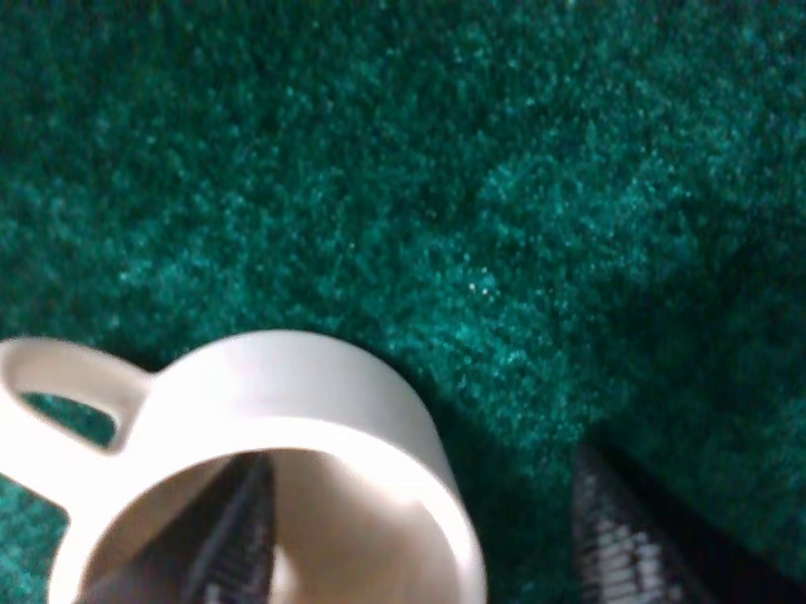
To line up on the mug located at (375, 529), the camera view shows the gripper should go down.
